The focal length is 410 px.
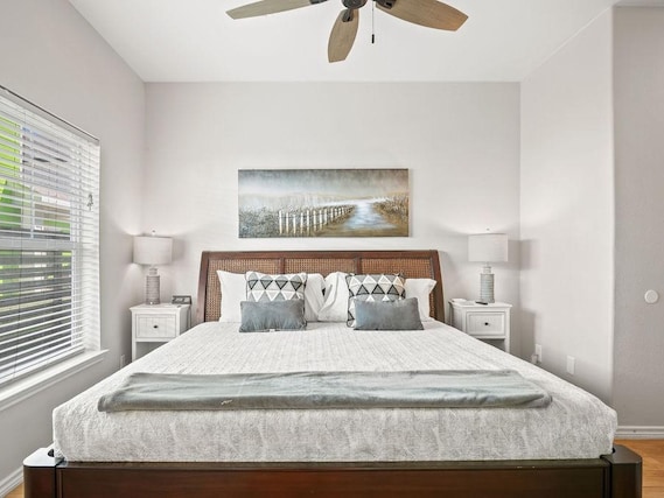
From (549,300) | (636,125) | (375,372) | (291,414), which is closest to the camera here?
(291,414)

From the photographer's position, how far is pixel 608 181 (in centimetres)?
282

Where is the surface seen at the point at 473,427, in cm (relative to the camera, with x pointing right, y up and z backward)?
(51, -65, -151)

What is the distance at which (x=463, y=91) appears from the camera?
3.90 metres

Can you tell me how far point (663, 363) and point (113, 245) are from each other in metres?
4.07

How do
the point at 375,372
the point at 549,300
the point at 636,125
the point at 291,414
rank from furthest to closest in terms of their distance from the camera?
the point at 549,300
the point at 636,125
the point at 375,372
the point at 291,414

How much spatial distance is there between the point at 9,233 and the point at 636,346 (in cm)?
387

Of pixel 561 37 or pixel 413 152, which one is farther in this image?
pixel 413 152

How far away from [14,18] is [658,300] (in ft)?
13.8

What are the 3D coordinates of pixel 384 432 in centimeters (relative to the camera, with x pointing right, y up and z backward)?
(19, -66, -148)

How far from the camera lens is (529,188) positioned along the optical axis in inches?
149

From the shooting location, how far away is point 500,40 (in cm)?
314

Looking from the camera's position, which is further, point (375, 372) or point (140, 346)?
point (140, 346)

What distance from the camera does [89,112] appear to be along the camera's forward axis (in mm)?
2843

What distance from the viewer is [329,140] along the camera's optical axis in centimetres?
383

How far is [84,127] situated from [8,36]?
0.77 m

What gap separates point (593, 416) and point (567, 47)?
290 cm

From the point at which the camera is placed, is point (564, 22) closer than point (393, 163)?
Yes

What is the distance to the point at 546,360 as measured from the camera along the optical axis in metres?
3.55

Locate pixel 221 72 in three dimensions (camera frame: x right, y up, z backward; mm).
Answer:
(-988, 1566, -3589)

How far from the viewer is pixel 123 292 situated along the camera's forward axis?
3381 millimetres

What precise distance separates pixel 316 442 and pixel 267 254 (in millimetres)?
2398

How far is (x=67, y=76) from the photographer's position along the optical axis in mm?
2575
